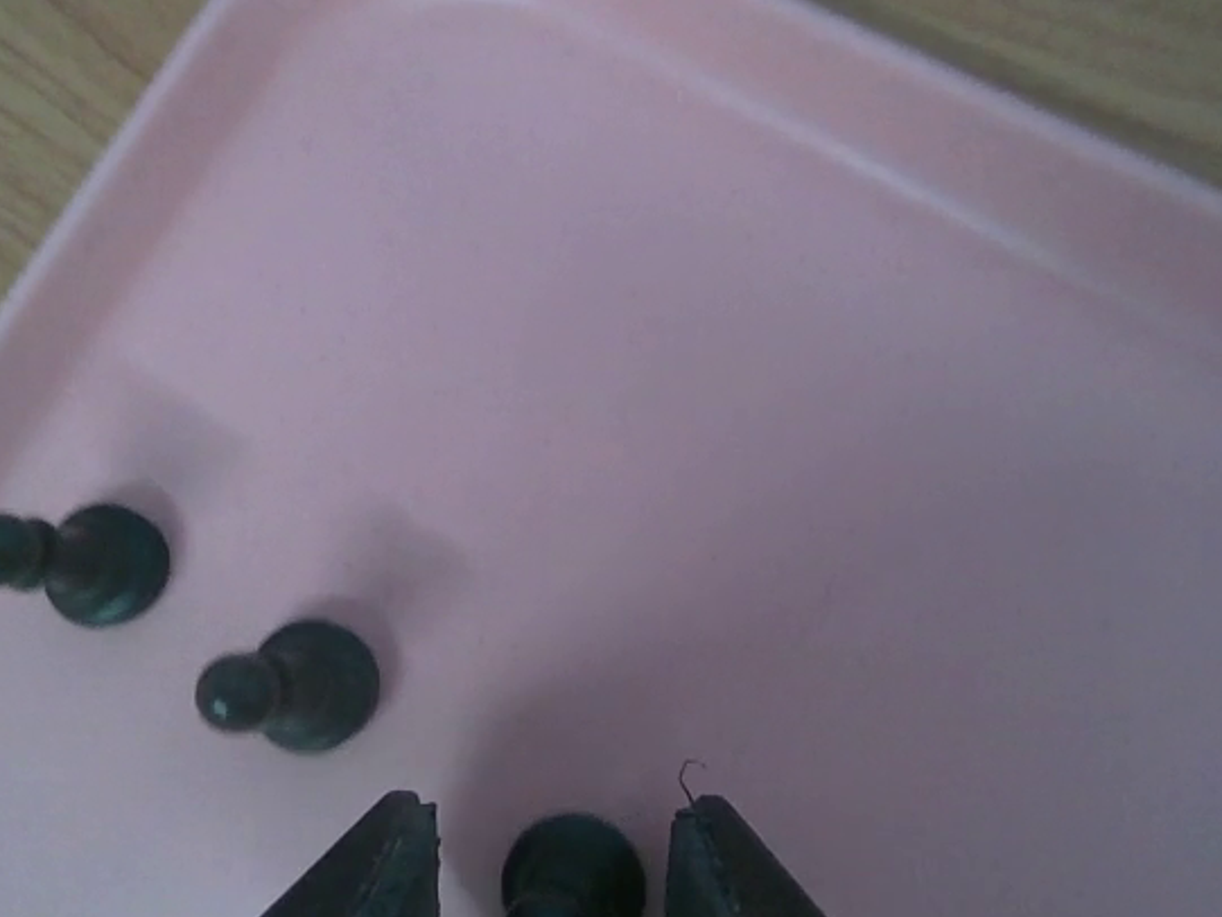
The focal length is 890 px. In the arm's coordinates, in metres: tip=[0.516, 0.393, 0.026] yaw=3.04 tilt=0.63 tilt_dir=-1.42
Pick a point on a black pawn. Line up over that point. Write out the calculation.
Black pawn: pixel (574, 881)
Where the gripper would land: (562, 845)
Error right in the picture ≈ 0.003 m
Error up in the picture ≈ -0.003 m
Picture right, in the arm's axes = (cos(yaw), sin(yaw)) = (cos(3.04), sin(3.04)) = (-0.995, 0.101)
Picture up, in the arm's axes = (-sin(yaw), cos(yaw)) = (-0.101, -0.995)
Move = error right × picture right + error up × picture up = 0.003 × (-0.995, 0.101) + (-0.003) × (-0.101, -0.995) = (-0.003, 0.003) m
New position = tip + move = (0.516, 0.393) + (-0.003, 0.003) = (0.513, 0.396) m
Distance to move = √((-0.003)² + 0.003²) = 0.004 m
Already lined up (within 0.02 m)? 0.004 < 0.02, so yes
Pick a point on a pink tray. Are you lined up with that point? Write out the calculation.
Pink tray: pixel (739, 396)
Where the gripper would land: (562, 845)
Error right in the picture ≈ 0.020 m
Error up in the picture ≈ 0.049 m
Picture right, in the arm's axes = (cos(yaw), sin(yaw)) = (cos(3.04), sin(3.04)) = (-0.995, 0.101)
Picture up, in the arm's axes = (-sin(yaw), cos(yaw)) = (-0.101, -0.995)
Move = error right × picture right + error up × picture up = 0.020 × (-0.995, 0.101) + 0.049 × (-0.101, -0.995) = (-0.025, -0.047) m
New position = tip + move = (0.516, 0.393) + (-0.025, -0.047) = (0.491, 0.346) m
Distance to move = √((-0.025)² + (-0.047)²) = 0.053 m
Lined up (within 0.02 m)? 0.053 ≥ 0.02, so no
